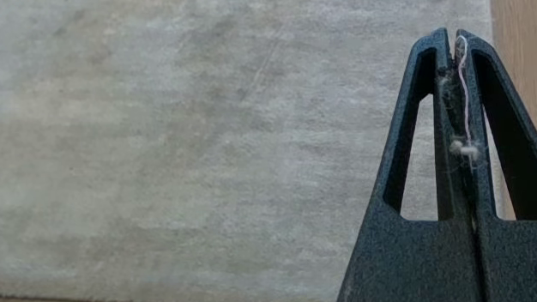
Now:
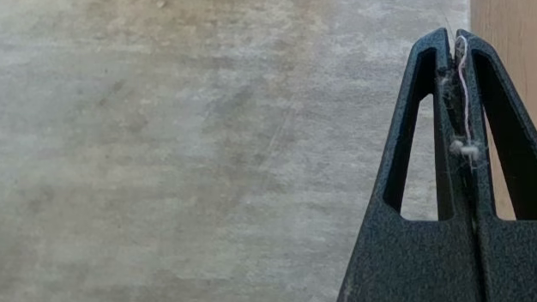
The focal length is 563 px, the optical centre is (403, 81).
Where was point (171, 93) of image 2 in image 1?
[140, 23]
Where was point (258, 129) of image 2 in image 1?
[241, 62]
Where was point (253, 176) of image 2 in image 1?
[234, 113]
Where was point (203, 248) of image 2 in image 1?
[171, 193]
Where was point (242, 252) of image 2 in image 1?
[218, 198]
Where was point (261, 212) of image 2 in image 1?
[242, 153]
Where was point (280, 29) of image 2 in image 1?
out of view
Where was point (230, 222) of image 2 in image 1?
[204, 164]
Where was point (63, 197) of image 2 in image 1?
[5, 135]
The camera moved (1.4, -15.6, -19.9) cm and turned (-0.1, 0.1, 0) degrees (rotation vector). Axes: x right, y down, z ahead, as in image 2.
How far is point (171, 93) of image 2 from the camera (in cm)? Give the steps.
Match in image 1: (140, 23)
Lens distortion: small
Corrected for the turn = (140, 23) rotated by (0.1, -0.1, 0) degrees = (139, 22)
Parallax in y = 22 - 93 = -71 px
Pixels from centre = 22 - 81 = -59 px
Depth = (focal length · move down - pixels from centre · move ahead) / parallax = (563 · (-15.6) - (-59) · (-19.9)) / (-71) = (-8782.8 - 1174.1) / (-71) = -9956.9 / (-71) = 140.2 cm
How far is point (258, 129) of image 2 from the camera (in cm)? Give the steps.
Match in image 1: (241, 62)
Lens distortion: small
Corrected for the turn = (241, 62) rotated by (0.1, -0.1, 0) degrees = (240, 61)
Parallax in y = 61 - 129 = -68 px
Pixels from centre = 61 - 81 = -20 px
Depth = (focal length · move down - pixels from centre · move ahead) / parallax = (563 · (-15.6) - (-20) · (-19.9)) / (-68) = (-8782.8 - 398) / (-68) = -9180.8 / (-68) = 135.0 cm
